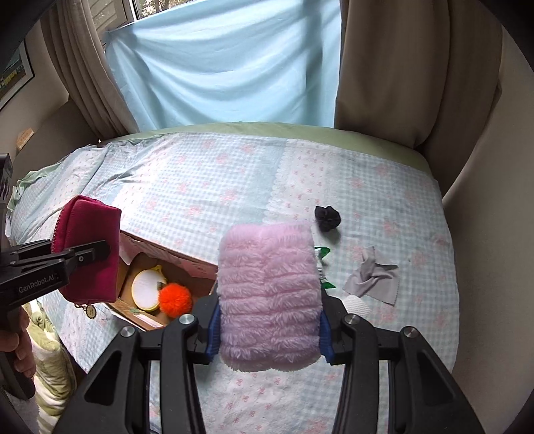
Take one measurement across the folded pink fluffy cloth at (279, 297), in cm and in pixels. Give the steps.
True span ~ 4.5 cm
Opposite edges: (218, 299), (321, 296)
Span in the image = sqrt((321 - 218)**2 + (299 - 296)**2) = 103 px
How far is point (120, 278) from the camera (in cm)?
42.5
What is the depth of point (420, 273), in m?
0.377
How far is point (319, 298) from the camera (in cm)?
8.3
